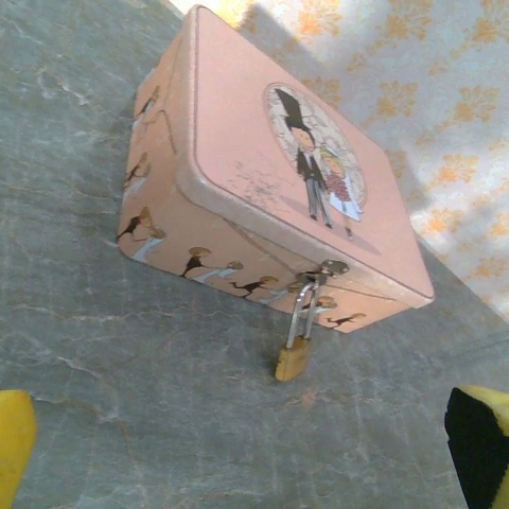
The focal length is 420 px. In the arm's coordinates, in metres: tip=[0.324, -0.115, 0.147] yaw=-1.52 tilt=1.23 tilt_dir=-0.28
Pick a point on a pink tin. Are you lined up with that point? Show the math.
Pink tin: pixel (248, 138)
Spot straight below the gripper: (24, 481)
Error right in the picture ≈ 0.049 m
Error up in the picture ≈ 0.182 m
Picture right, in the arm's axes = (cos(yaw), sin(yaw)) = (cos(-1.52), sin(-1.52)) = (0.051, -0.999)
Picture up, in the arm's axes = (-sin(yaw), cos(yaw)) = (0.999, 0.051)
Move = error right * picture right + error up * picture up = 0.049 * (0.051, -0.999) + 0.182 * (0.999, 0.051) = (0.184, -0.040) m
Goal = tip + move = (0.324, -0.115) + (0.184, -0.040) = (0.508, -0.155) m
Distance to move = sqrt(0.184^2 + (-0.040)^2) = 0.188 m
Lined up (within 0.02 m)? 0.188 >= 0.02, so no
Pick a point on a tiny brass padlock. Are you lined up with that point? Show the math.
Tiny brass padlock: pixel (292, 364)
Spot straight below the gripper: (24, 481)
Error right in the picture ≈ 0.152 m
Error up in the picture ≈ 0.086 m
Picture right, in the arm's axes = (cos(yaw), sin(yaw)) = (cos(-1.52), sin(-1.52)) = (0.051, -0.999)
Picture up, in the arm's axes = (-sin(yaw), cos(yaw)) = (0.999, 0.051)
Move = error right * picture right + error up * picture up = 0.152 * (0.051, -0.999) + 0.086 * (0.999, 0.051) = (0.094, -0.147) m
Goal = tip + move = (0.324, -0.115) + (0.094, -0.147) = (0.418, -0.262) m
Distance to move = sqrt(0.094^2 + (-0.147)^2) = 0.174 m
Lined up (within 0.02 m)? 0.174 >= 0.02, so no
